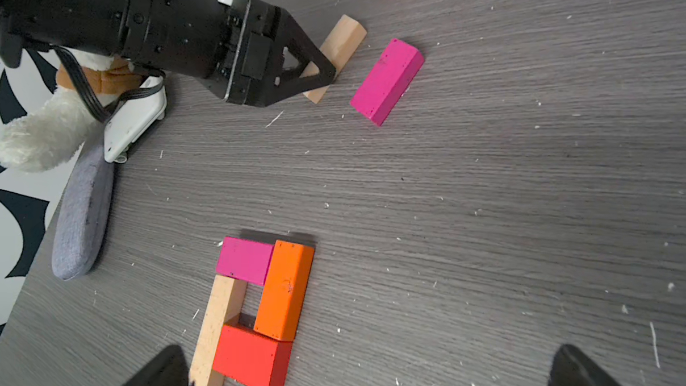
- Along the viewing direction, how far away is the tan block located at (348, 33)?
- 32.4 centimetres
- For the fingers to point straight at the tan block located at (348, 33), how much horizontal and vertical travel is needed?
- left: 2.7 centimetres, then up: 2.1 centimetres
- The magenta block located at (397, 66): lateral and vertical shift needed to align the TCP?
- right: 1.4 centimetres, then up: 0.9 centimetres
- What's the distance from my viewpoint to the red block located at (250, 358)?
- 26.4 centimetres
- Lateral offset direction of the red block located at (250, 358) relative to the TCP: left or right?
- left
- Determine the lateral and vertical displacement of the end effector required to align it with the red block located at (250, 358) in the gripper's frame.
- left: 8.9 centimetres, then down: 15.4 centimetres
